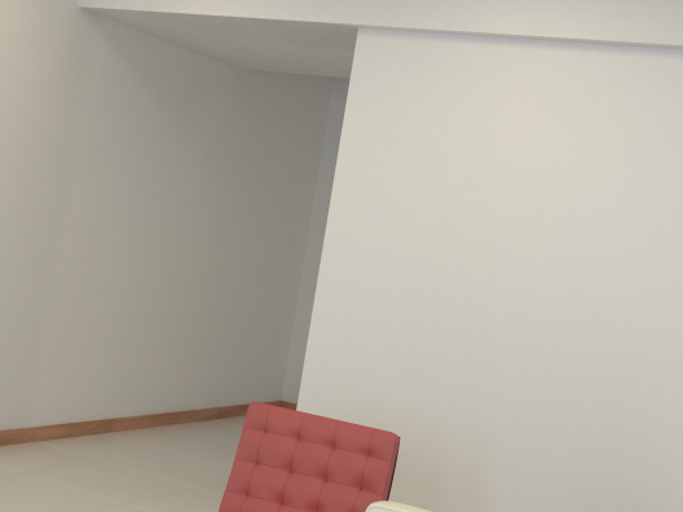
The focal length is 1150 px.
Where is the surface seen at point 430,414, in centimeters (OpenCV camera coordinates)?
(46, 82, 601)

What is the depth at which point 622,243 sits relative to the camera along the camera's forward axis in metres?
5.62

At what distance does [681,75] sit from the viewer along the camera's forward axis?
18.2 ft

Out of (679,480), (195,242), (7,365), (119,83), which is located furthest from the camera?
(195,242)

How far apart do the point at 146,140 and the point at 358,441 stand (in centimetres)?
374

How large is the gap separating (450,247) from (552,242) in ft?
1.79

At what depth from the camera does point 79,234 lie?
24.5 ft

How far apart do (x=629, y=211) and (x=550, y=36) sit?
3.17ft

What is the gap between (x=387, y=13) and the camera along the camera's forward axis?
242 inches

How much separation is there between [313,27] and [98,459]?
2975 millimetres

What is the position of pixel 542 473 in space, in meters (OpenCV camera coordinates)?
(0.99, 1.07, 5.73)

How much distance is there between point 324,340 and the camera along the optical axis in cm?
630

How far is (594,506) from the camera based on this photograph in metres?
5.61

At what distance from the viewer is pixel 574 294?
5.71m

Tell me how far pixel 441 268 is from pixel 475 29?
4.15 ft

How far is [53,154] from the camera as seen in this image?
712 cm

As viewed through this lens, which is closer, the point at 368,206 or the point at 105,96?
the point at 368,206

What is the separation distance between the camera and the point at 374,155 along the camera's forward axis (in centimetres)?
624

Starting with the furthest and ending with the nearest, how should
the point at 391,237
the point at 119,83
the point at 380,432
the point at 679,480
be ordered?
the point at 119,83 > the point at 391,237 > the point at 679,480 > the point at 380,432

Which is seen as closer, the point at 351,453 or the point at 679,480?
the point at 351,453

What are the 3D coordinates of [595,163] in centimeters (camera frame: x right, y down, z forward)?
(127, -46, 570)

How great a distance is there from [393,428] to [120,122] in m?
2.97
